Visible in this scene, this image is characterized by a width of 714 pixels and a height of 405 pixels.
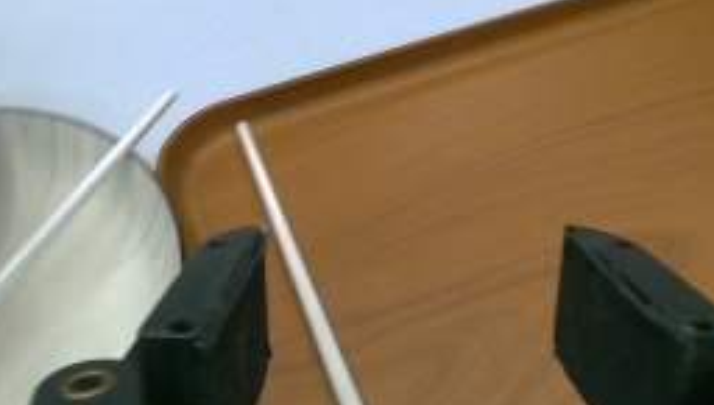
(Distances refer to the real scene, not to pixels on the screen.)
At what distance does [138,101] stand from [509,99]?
157 mm

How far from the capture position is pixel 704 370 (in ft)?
0.227

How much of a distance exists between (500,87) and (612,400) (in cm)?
18.8

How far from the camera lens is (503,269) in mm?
196

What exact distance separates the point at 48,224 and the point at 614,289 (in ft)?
0.508

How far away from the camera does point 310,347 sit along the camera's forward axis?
0.591 ft

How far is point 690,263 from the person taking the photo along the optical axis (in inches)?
7.65

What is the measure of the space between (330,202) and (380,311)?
1.90 inches

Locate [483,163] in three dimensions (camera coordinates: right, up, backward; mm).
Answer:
(47, 14, -228)

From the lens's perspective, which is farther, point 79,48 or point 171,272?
point 79,48

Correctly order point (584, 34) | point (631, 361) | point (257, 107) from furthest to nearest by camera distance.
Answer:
1. point (584, 34)
2. point (257, 107)
3. point (631, 361)

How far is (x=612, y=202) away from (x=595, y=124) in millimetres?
40

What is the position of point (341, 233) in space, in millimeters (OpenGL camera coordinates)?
(-5, -11, -208)

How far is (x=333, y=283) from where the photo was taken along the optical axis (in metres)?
0.195

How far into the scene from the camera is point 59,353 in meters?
0.178

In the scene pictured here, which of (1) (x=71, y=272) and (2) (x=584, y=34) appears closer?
(1) (x=71, y=272)

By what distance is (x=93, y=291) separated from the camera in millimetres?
190

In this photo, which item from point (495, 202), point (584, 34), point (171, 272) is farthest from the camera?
point (584, 34)

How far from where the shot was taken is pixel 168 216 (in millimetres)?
181

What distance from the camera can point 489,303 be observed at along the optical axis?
18.8 centimetres

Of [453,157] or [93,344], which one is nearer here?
[93,344]

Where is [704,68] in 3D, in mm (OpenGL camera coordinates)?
(147, 56, -259)

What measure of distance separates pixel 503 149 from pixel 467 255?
0.053m
